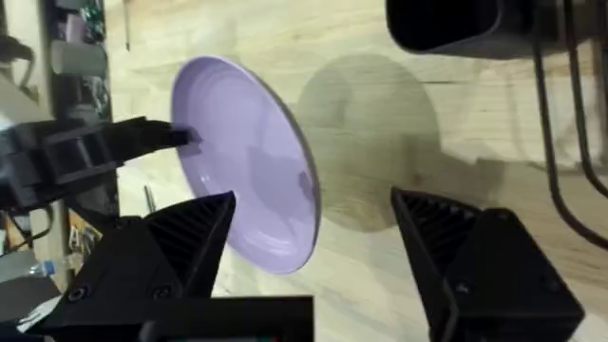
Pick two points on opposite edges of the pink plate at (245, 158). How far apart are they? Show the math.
Physical span ≈ 17.0 cm
Edge pixels: (182, 68), (311, 253)
Span in the image = √((311 - 182)² + (253 - 68)²) = 226 px
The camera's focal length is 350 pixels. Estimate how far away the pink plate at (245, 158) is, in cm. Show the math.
Depth = focal length × physical span / span in the image = 350 × 17.0 / 226 = 26.3 cm
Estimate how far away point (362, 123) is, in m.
0.34
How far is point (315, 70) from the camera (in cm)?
37.9
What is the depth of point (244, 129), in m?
0.27
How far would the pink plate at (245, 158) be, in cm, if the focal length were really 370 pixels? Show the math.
Depth = focal length × physical span / span in the image = 370 × 17.0 / 226 = 27.8 cm
